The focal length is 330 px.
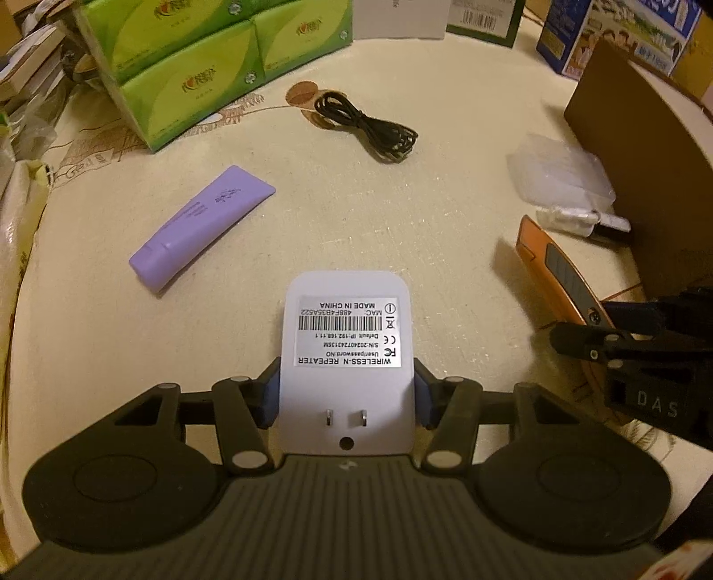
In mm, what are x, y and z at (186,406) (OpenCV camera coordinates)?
(-48, 37, 87)

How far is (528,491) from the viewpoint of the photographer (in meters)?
0.046

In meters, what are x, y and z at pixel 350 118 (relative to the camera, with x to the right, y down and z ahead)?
(0.002, -0.134, 0.246)

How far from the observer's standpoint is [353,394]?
0.126 meters

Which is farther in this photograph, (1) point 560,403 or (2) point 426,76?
(2) point 426,76

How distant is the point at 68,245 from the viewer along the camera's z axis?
21.3cm

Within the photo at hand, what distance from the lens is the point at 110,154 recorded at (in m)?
0.257

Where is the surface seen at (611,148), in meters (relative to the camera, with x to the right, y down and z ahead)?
(0.251, -0.128, 0.221)

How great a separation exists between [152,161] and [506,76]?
0.405 metres

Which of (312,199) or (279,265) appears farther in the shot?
(312,199)

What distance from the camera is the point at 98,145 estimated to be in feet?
0.868

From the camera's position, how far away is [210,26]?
0.651 feet

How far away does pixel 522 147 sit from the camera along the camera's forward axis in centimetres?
25.6

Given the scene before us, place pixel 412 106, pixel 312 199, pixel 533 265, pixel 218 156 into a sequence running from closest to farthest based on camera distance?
1. pixel 533 265
2. pixel 312 199
3. pixel 218 156
4. pixel 412 106

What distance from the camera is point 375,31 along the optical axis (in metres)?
0.332

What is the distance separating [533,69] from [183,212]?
46.6cm

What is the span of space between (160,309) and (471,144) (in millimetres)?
273

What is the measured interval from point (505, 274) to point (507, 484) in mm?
176

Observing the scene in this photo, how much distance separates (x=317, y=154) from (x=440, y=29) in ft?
0.974

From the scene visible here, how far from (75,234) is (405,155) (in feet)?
0.952

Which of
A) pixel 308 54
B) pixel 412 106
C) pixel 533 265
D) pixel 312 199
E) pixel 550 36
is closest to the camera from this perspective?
pixel 533 265

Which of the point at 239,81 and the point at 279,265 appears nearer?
the point at 279,265

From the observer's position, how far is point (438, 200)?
22.7cm
